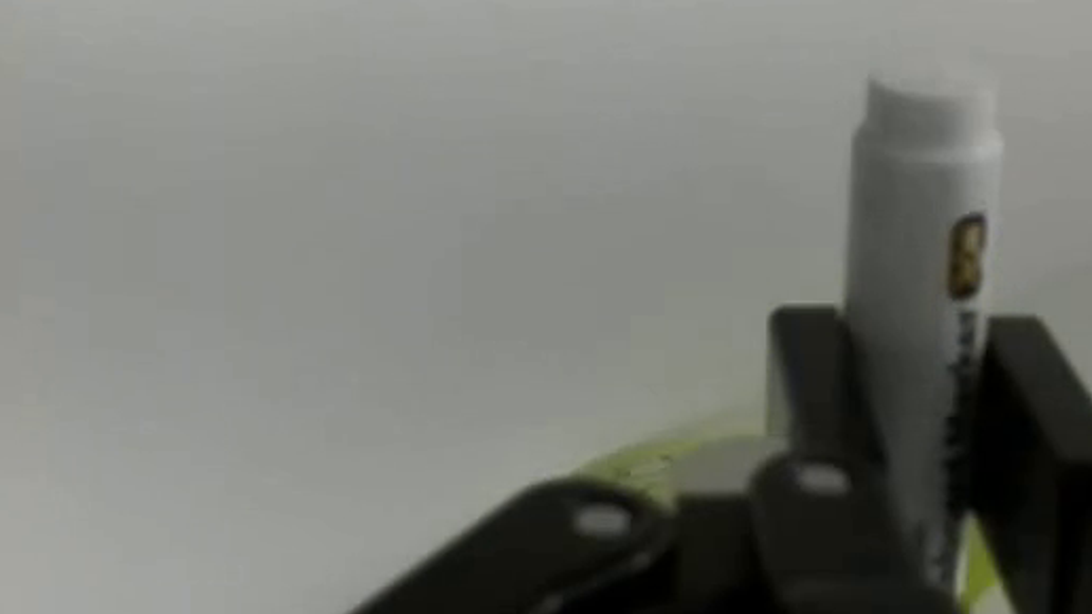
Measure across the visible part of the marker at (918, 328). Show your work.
Real size: about 1.4 cm
Edges: (847, 322), (984, 335)
Size in the image = sqrt((984 - 847)^2 + (335 - 322)^2) = 138 px
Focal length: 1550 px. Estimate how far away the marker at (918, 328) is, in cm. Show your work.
Distance = focal length * real size / size in the image = 1550 * 1.4 / 138 = 15.7 cm
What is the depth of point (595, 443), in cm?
31.7
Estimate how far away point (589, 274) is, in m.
0.31
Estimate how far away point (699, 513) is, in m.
0.13
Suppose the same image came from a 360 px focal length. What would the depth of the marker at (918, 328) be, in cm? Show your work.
Distance = focal length * real size / size in the image = 360 * 1.4 / 138 = 3.7 cm
